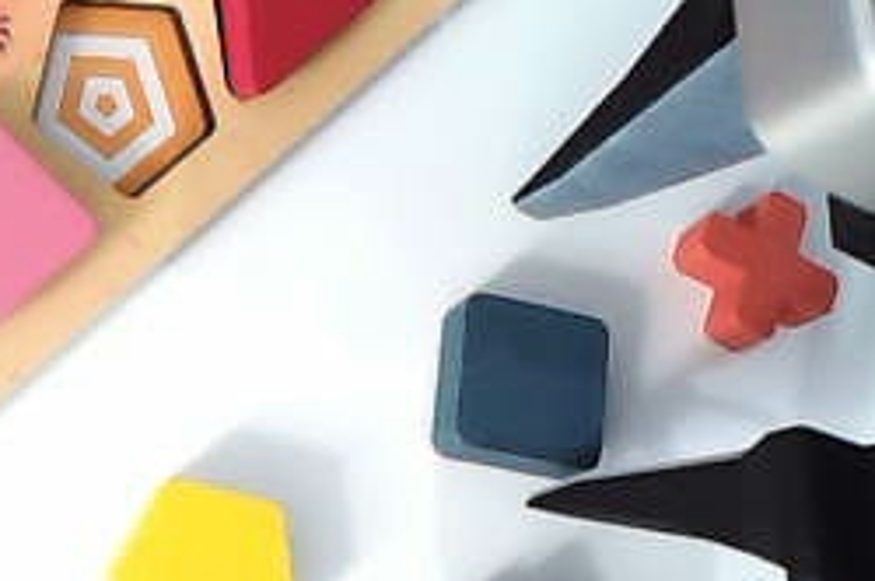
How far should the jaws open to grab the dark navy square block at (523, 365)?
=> Around 0.032 metres
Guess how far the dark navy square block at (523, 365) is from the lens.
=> Around 0.303 metres
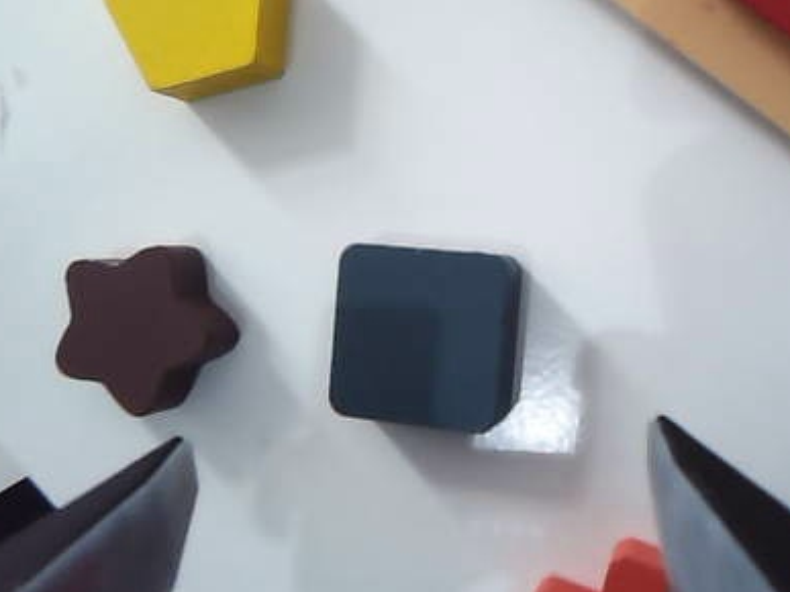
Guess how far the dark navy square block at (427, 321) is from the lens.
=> Around 0.161 metres
